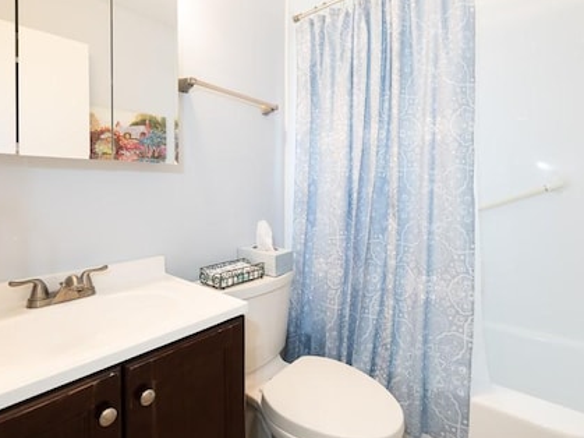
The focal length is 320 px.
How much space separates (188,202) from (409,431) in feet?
4.06

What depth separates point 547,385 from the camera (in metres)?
1.66

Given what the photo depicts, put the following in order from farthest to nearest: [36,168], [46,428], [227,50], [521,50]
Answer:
[521,50] → [227,50] → [36,168] → [46,428]

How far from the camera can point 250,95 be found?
4.77ft

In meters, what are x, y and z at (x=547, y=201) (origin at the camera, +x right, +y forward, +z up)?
(1.38, 1.70, 0.10)

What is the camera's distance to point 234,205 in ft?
4.73

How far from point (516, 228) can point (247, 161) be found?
60.7 inches

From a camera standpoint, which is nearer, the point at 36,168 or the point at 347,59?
the point at 36,168

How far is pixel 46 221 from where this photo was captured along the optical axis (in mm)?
915

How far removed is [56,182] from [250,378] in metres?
0.92

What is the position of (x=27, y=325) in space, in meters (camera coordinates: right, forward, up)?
(-0.66, 0.83, -0.26)

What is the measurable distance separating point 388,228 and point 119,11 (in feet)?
4.03

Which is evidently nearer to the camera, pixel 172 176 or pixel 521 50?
pixel 172 176

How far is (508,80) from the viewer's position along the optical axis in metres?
1.72

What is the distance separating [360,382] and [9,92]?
1368 millimetres

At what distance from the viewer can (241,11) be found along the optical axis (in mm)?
1377

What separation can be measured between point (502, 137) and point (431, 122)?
927 mm

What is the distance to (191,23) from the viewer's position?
120cm

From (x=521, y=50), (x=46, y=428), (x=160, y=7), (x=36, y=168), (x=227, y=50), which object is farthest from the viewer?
(x=521, y=50)

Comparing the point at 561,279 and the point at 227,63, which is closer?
the point at 227,63

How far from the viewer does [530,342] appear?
5.74 ft

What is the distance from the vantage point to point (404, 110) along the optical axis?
1.25 metres

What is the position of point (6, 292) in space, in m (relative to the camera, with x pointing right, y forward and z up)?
(-0.74, 0.86, -0.19)
